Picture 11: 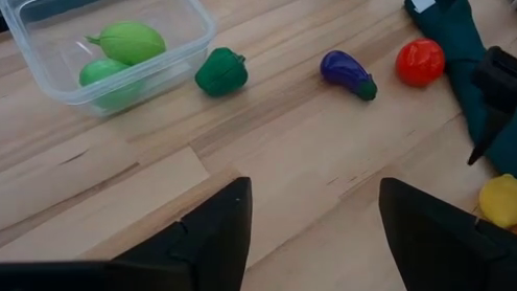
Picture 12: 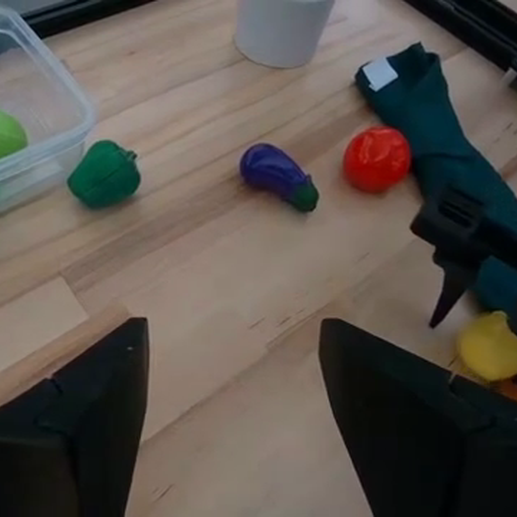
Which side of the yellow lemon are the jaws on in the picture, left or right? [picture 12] Left
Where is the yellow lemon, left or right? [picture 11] Right
